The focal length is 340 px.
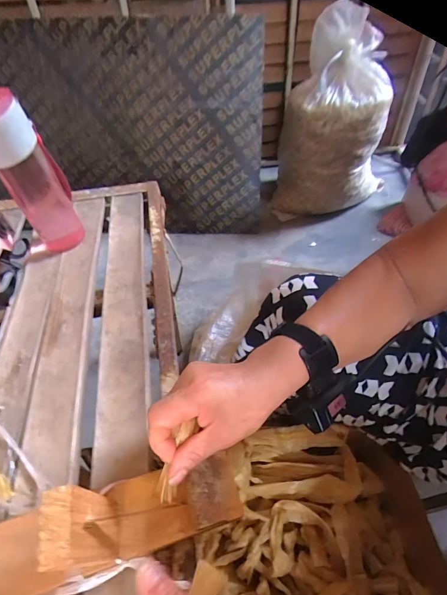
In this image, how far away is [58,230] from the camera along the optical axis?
568 millimetres

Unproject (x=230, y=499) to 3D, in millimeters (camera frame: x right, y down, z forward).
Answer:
(6, 178, 287)

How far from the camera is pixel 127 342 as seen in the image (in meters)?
0.44

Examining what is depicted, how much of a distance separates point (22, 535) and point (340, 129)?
136.3cm

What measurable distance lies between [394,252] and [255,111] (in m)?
1.10

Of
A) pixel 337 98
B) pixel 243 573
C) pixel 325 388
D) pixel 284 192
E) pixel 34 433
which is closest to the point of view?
pixel 325 388

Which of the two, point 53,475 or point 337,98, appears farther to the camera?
point 337,98

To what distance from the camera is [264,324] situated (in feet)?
1.51

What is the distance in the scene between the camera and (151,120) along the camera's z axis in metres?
1.21

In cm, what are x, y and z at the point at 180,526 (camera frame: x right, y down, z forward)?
(-3.6, 19.6, 28.1)

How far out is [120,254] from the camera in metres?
0.56

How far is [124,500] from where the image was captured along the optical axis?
29.3 centimetres

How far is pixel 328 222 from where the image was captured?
1442mm

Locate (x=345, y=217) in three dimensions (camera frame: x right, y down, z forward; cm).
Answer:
(53.5, -35.0, 146.8)

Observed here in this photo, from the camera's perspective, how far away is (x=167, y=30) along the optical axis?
1107mm

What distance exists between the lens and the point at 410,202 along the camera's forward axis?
2.866 feet

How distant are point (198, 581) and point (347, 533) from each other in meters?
0.26

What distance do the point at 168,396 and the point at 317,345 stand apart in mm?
144

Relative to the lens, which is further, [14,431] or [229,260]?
[229,260]

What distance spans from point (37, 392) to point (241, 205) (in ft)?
3.51

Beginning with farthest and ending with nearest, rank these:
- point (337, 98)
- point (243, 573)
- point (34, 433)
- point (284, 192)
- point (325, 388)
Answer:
point (284, 192)
point (337, 98)
point (243, 573)
point (34, 433)
point (325, 388)

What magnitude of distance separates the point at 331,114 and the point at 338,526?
1252 millimetres
